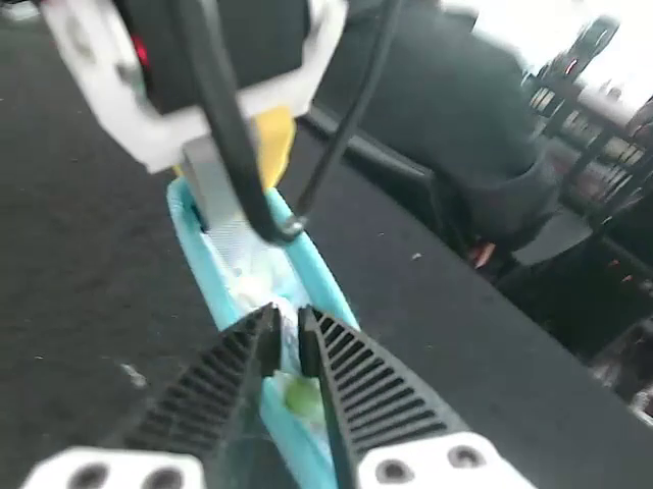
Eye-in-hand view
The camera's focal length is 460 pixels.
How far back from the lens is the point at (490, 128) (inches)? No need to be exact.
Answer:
22
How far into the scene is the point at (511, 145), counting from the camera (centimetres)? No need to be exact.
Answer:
56
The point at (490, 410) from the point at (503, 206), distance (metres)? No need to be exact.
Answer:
0.31
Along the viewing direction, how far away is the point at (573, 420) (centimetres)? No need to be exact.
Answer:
38
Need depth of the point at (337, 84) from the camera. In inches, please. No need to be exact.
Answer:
23
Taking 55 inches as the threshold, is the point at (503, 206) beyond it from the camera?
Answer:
no
